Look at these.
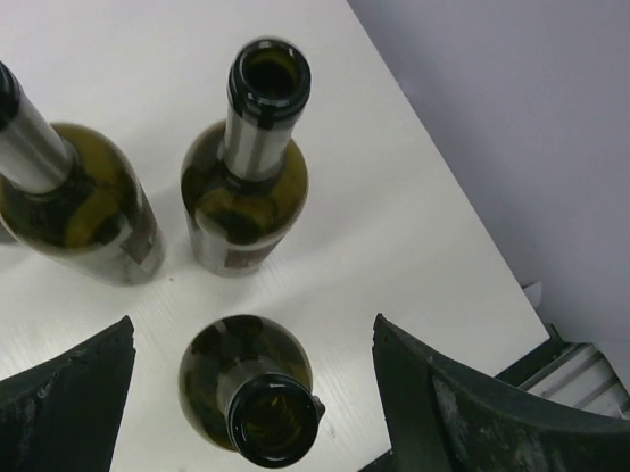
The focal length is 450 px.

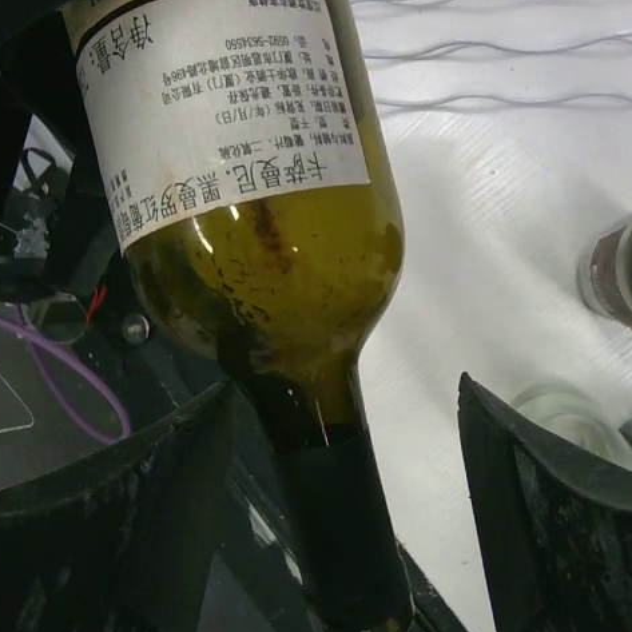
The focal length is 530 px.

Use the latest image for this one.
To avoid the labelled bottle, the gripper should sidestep left.
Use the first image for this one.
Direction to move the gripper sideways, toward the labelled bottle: left.
